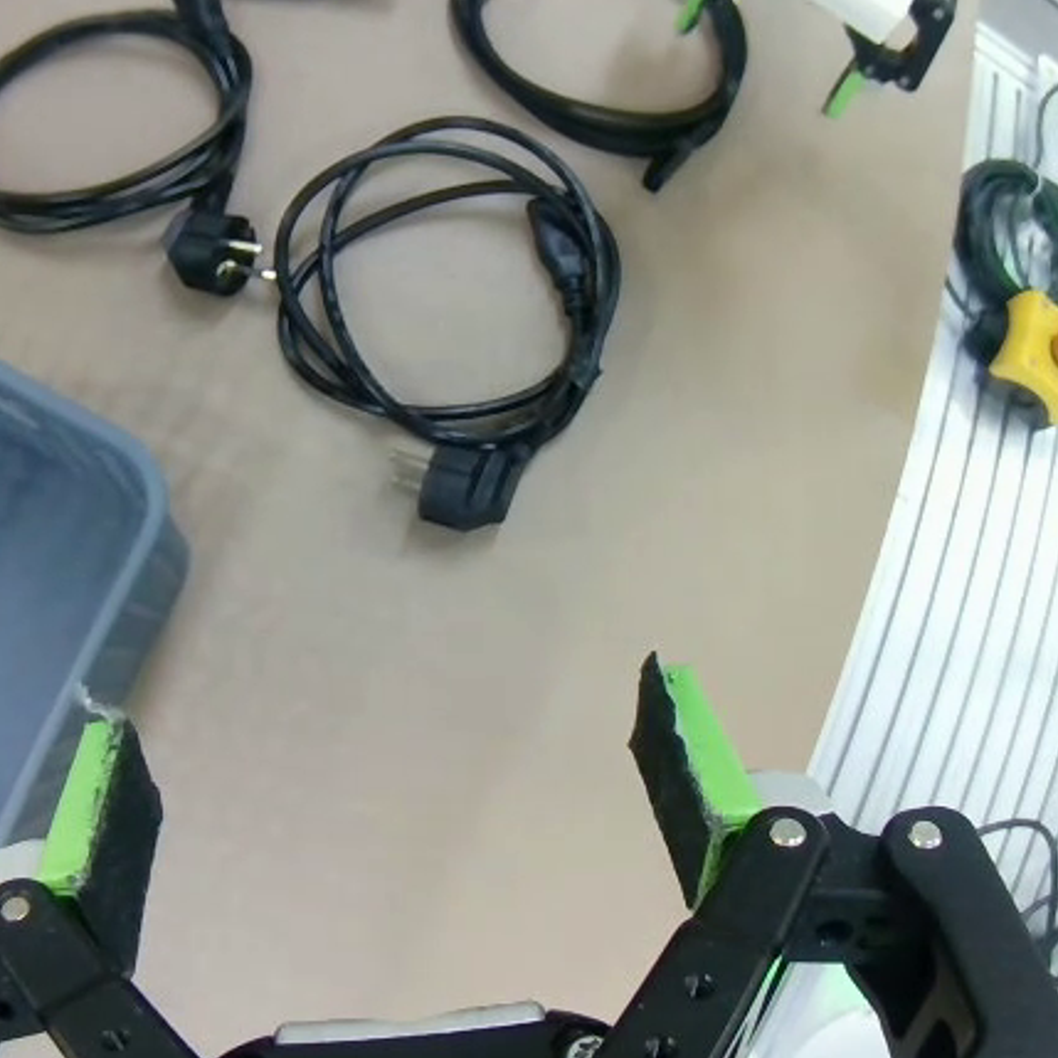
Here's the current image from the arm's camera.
Does a 1 inch opening suffice to grasp the plug at (213, 245) across its width? Answer yes or no. no
What's the z-distance of the plug at (213, 245) from the camera (inches)? Spell it out. fifteen inches
